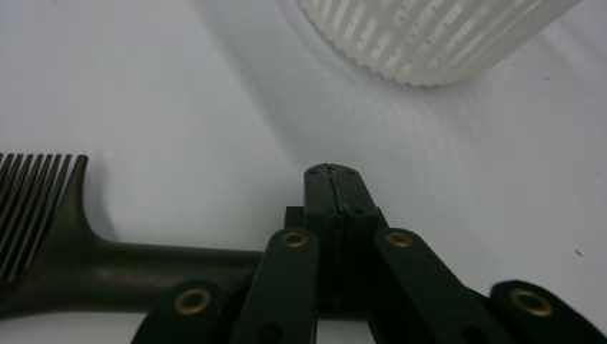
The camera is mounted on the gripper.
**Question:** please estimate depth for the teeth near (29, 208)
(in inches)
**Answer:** 3.7 in

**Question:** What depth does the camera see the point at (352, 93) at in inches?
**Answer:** 5.4 in

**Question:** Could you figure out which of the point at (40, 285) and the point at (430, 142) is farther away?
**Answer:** the point at (430, 142)

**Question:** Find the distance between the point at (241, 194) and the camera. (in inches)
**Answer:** 4.4 in

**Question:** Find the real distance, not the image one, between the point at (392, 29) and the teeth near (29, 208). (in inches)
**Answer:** 5.3 in

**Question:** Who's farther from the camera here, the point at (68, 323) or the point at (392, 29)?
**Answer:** the point at (392, 29)

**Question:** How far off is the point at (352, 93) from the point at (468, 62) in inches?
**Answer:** 1.9 in

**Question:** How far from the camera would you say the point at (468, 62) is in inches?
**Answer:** 4.9 in

